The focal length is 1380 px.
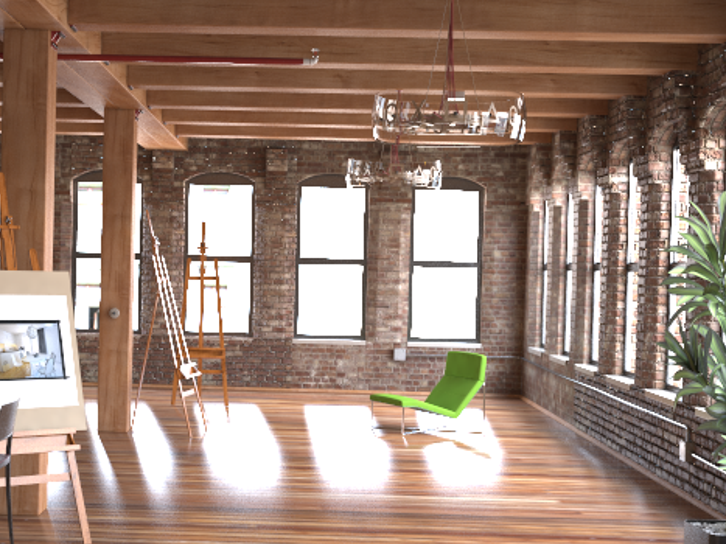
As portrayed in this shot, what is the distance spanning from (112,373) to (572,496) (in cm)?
485

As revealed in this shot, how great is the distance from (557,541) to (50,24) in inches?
174

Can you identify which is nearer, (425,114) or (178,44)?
(425,114)

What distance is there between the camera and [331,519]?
29.1 feet

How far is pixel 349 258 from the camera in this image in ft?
59.4

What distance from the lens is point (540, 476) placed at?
11.1 meters

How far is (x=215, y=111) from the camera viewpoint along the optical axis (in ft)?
47.5

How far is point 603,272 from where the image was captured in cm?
1330

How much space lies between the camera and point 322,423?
14.3 metres

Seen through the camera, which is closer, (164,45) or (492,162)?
(164,45)

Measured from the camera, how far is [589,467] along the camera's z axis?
38.6 feet

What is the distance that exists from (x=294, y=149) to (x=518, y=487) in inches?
325

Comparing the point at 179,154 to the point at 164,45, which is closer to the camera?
the point at 164,45

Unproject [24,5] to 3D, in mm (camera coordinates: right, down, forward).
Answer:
(-1936, -1525, 7775)

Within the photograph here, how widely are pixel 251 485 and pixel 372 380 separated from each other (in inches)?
310

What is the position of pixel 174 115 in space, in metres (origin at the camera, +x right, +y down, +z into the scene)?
(-1.99, -1.65, 14.45)

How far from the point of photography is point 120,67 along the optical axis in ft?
36.4

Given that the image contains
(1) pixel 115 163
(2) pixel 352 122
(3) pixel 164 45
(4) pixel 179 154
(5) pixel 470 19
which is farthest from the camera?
(4) pixel 179 154

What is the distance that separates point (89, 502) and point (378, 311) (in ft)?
29.8

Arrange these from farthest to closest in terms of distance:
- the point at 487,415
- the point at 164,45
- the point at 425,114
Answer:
the point at 487,415, the point at 164,45, the point at 425,114

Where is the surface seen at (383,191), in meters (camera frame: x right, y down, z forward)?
(0.25, -1.03, 17.89)

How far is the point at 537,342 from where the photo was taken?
17499mm

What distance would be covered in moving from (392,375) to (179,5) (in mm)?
9925
